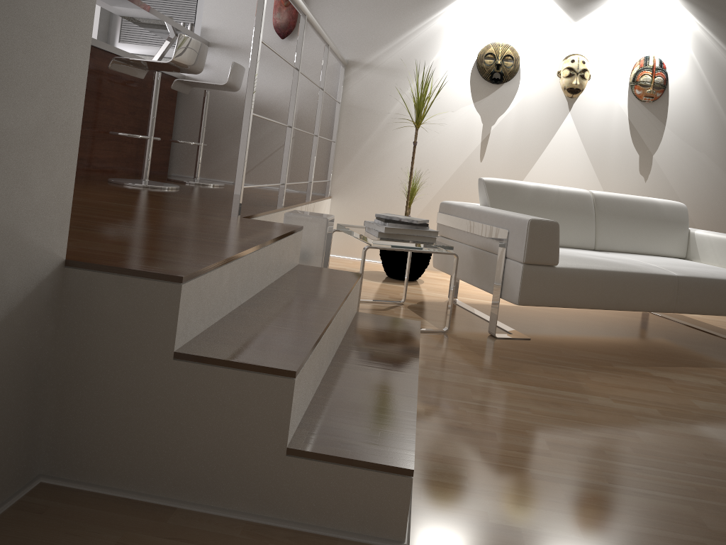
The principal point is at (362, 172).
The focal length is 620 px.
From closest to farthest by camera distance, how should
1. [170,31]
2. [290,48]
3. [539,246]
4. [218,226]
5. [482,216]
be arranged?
[218,226], [539,246], [482,216], [170,31], [290,48]

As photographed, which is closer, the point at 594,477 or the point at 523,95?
the point at 594,477

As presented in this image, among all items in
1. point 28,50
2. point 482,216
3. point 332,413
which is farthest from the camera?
point 482,216

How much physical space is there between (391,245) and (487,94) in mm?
2234

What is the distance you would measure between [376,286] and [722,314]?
6.03 ft

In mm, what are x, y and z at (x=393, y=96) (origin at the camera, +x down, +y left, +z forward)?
(-576, -233, 4693)

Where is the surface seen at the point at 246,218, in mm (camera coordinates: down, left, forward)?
(183, 474, 2523)

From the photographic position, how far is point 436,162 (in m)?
4.66

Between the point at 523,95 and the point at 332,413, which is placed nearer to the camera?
the point at 332,413

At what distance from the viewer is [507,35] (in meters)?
4.61

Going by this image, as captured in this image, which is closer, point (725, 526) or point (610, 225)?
point (725, 526)

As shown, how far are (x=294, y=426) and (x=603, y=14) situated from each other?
4.13m

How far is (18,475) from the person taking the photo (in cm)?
119

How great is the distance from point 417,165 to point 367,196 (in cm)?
44

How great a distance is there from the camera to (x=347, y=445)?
1256 mm

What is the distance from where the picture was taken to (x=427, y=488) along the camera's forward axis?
4.67ft

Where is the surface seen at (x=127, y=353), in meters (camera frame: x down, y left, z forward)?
(0.36, 0.47, 1.25)

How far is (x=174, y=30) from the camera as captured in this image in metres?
4.29

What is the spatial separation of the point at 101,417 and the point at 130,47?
4315 mm

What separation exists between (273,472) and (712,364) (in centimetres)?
248

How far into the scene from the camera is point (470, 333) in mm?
2894

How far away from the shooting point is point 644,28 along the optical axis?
4.50m

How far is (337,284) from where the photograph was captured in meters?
2.13
